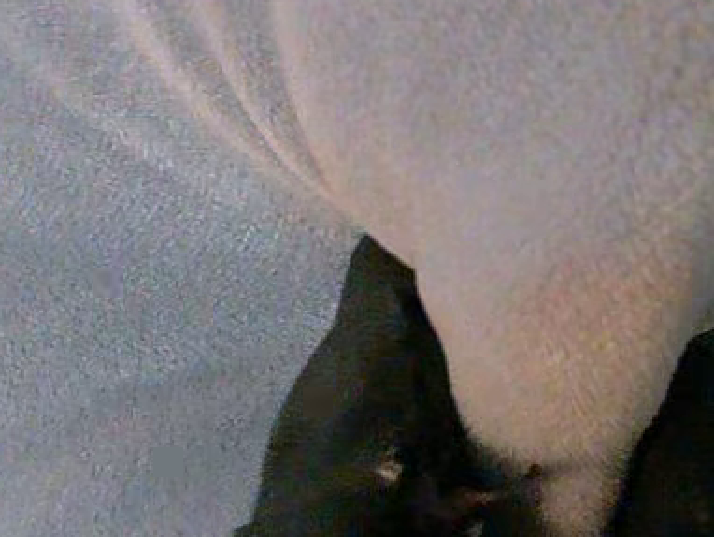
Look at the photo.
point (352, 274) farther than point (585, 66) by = 2.0 cm
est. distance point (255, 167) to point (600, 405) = 5.4 cm
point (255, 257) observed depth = 10.4 cm
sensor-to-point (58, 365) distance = 11.5 cm
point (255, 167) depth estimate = 9.6 cm
